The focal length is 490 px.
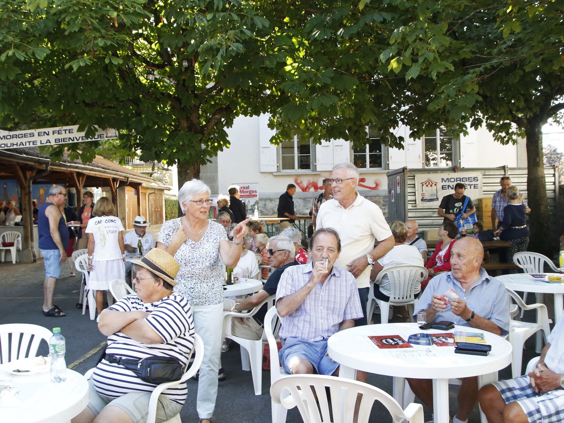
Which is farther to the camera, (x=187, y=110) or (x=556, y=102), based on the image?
(x=556, y=102)

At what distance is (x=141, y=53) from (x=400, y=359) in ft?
26.8

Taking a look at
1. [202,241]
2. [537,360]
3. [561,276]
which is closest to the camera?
[537,360]

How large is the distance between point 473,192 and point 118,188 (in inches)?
720

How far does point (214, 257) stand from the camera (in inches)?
137

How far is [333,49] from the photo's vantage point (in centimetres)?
656

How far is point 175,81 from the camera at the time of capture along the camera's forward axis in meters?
7.78

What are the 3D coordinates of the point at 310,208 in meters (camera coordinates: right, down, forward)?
(0.98, -0.11, 16.71)

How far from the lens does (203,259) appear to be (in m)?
3.47

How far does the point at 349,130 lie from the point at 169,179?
3809cm

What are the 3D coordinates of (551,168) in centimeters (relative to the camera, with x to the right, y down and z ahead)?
(713, -115, 1283)

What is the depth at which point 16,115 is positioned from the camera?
6.79 m

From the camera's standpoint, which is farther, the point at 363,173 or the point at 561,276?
the point at 363,173

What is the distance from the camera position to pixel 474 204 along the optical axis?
41.9ft

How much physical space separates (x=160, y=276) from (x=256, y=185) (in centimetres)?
926

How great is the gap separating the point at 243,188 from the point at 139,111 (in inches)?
189

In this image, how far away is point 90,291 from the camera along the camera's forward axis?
6798mm

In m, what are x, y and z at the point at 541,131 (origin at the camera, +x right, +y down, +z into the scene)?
(4.98, -1.54, 9.31)

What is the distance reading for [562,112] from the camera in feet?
35.9

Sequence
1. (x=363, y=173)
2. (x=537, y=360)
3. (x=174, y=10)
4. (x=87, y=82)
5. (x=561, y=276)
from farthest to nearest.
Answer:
1. (x=363, y=173)
2. (x=87, y=82)
3. (x=174, y=10)
4. (x=561, y=276)
5. (x=537, y=360)

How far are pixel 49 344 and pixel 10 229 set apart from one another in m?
13.6

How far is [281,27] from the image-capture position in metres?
7.30
